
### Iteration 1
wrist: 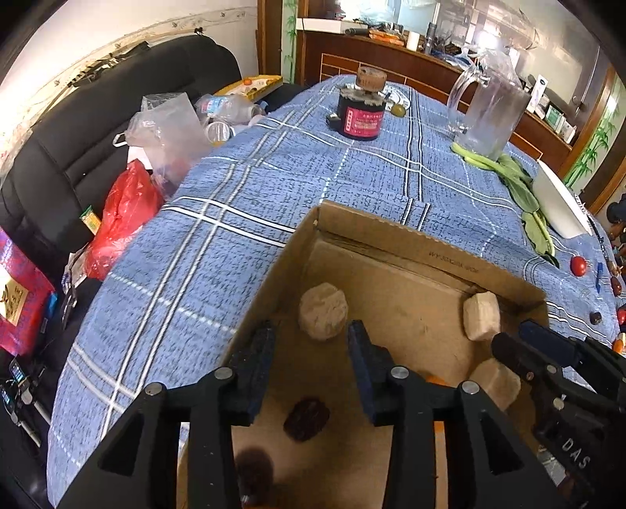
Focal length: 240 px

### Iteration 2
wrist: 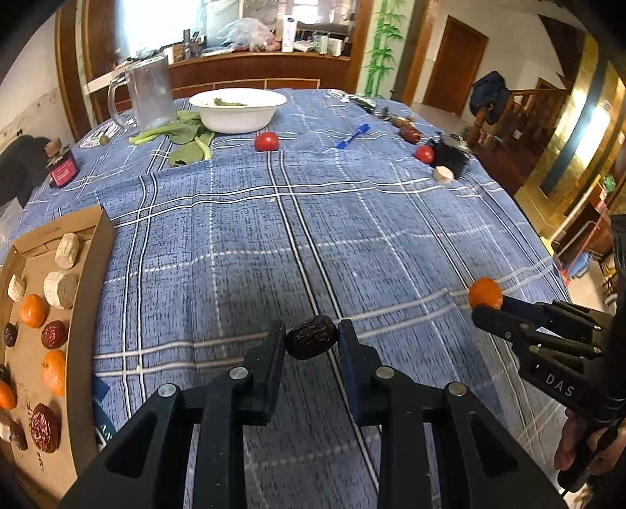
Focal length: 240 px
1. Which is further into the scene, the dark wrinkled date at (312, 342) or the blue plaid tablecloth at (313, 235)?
The blue plaid tablecloth.
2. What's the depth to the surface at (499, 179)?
77.2 inches.
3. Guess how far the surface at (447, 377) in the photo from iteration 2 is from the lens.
5.7 inches.
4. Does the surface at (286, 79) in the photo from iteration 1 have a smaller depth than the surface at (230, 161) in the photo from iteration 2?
No.
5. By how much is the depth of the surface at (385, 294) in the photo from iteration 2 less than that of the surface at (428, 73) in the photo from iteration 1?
14.9 inches.
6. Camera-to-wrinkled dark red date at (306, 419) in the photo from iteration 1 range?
4.0 inches.
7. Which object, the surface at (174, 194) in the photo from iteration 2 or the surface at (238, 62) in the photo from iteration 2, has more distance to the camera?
The surface at (238, 62) in the photo from iteration 2.
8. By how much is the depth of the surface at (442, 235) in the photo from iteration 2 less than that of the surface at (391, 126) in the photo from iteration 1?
2.1 inches.
